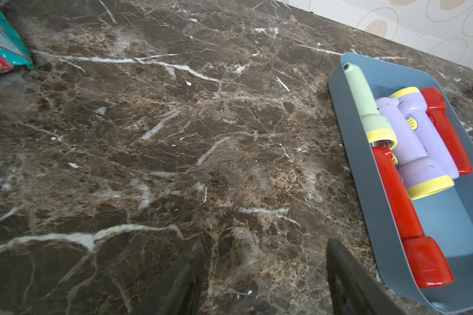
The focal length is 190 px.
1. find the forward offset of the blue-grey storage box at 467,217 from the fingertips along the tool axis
122 millimeters
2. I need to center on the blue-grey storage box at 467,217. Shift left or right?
right
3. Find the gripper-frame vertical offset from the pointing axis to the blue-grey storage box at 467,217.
109 millimeters down
